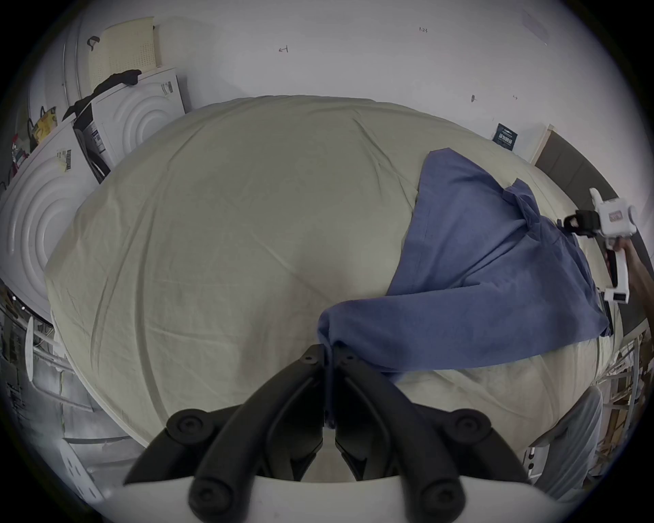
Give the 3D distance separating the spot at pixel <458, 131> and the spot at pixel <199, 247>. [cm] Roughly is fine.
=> 87 centimetres
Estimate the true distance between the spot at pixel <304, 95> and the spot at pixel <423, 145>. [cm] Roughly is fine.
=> 65 centimetres
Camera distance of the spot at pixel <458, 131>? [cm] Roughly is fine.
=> 52 centimetres
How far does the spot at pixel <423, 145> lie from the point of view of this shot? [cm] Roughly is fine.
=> 35 centimetres
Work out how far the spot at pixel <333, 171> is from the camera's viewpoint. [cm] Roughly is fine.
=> 25 centimetres
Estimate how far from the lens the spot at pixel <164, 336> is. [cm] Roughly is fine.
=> 12 centimetres
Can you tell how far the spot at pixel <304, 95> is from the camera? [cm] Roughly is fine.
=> 65 centimetres
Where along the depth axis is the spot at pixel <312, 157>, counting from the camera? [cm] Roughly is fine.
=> 28 centimetres
